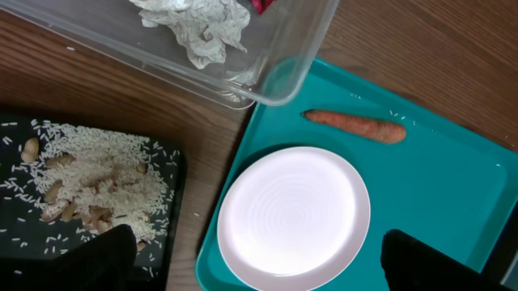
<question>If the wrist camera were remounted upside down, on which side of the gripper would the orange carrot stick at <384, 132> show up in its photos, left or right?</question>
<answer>left</answer>
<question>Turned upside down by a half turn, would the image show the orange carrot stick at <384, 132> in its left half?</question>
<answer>yes</answer>
